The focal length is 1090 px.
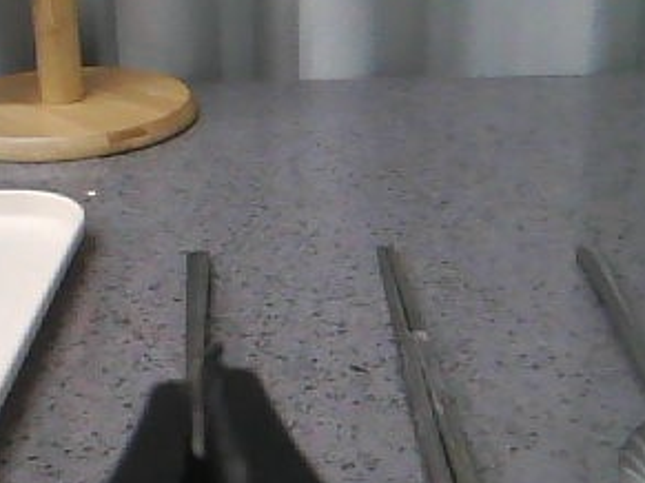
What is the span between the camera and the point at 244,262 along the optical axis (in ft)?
1.394

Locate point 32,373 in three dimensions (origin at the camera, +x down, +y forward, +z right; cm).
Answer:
(4.3, 34.7, -9.3)

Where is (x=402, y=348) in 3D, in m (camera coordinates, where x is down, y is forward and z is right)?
(0.034, 0.362, 0.025)

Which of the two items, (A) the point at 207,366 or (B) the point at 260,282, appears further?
(B) the point at 260,282

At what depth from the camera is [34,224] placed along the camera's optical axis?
0.446m

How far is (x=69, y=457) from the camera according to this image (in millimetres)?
307

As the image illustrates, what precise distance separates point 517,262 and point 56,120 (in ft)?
0.834

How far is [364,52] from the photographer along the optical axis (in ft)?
2.177

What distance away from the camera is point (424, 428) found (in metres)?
0.322

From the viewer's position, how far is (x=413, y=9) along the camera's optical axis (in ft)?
2.194

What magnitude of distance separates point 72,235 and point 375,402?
0.145 m

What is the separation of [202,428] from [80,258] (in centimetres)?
33.8

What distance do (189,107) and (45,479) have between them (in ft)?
1.035

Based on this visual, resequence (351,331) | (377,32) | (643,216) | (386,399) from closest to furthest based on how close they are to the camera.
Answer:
(386,399) → (351,331) → (643,216) → (377,32)

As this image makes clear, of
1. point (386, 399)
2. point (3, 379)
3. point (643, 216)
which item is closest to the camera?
point (3, 379)

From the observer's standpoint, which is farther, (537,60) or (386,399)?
(537,60)

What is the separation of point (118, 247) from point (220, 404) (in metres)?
0.339

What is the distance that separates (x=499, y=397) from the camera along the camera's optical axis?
0.341 m

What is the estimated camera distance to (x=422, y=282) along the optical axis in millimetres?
411

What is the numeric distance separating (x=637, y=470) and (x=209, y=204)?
230 mm

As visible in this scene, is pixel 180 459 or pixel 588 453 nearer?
pixel 180 459

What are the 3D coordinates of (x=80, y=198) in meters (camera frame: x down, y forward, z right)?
(-0.019, 0.487, -0.109)

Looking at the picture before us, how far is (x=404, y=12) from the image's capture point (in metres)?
0.667
